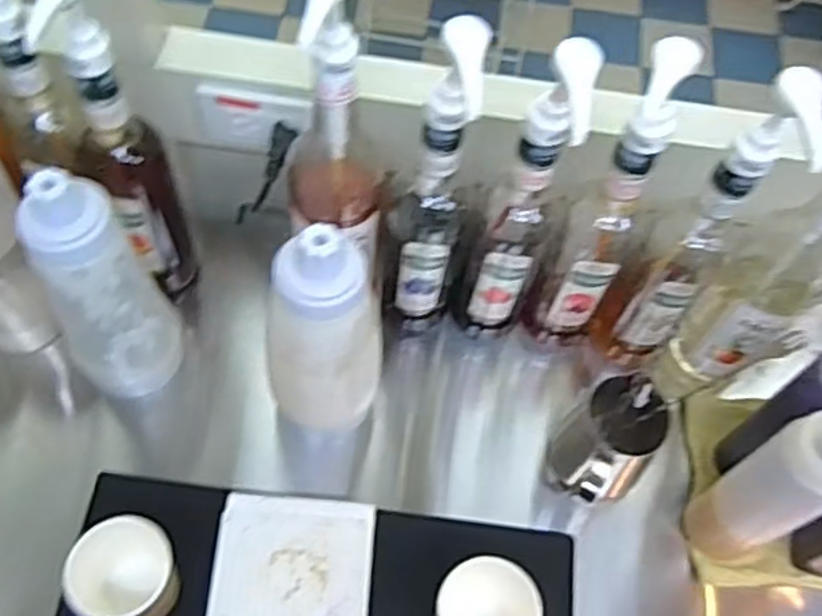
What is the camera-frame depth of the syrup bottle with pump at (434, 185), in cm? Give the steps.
Edges: (460, 15), (408, 335)
Real size across the view ≈ 28.4 cm
Size in pixels = √((460 − 408)² + (335 − 15)²) = 324 px
Focal length ≈ 800 px
Depth = focal length × real size ÷ size in pixels = 800 × 28.4 ÷ 324 = 70.1 cm
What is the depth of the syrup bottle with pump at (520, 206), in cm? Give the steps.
Edges: (584, 37), (476, 336)
Real size across the view ≈ 27.3 cm
Size in pixels = √((584 − 476)² + (336 − 37)²) = 318 px
Depth = focal length × real size ÷ size in pixels = 800 × 27.3 ÷ 318 = 68.7 cm
